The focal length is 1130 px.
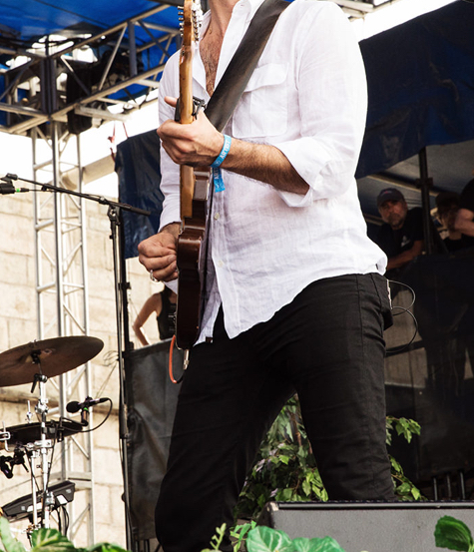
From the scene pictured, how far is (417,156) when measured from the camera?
7.69 meters

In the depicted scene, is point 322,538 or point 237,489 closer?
point 322,538

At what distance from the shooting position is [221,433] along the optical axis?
6.87 feet

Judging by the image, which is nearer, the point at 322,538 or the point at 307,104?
the point at 322,538

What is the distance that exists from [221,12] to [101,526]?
9966mm

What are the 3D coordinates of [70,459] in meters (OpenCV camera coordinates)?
(-1.54, 1.69, 10.49)

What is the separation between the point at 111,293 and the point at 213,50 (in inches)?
420

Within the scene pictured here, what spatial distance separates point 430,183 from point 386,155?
0.59 metres

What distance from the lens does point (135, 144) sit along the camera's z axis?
8370 millimetres

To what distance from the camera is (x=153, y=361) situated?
23.7ft

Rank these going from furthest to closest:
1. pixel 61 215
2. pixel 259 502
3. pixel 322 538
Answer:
pixel 61 215
pixel 259 502
pixel 322 538

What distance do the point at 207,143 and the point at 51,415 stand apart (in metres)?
9.13

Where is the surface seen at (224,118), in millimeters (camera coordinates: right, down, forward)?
(-25, -305, 2174)

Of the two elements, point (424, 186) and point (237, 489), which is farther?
point (424, 186)

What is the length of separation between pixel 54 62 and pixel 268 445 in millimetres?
6639

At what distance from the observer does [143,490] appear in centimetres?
734

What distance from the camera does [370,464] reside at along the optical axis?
6.45ft

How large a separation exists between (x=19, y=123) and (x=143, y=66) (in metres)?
1.52

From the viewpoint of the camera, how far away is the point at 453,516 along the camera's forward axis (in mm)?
1440

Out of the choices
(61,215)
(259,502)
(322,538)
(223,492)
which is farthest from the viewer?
(61,215)

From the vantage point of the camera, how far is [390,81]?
21.3ft

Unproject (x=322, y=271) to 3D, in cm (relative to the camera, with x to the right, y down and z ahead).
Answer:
(16, -1, 209)

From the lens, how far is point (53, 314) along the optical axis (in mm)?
12658
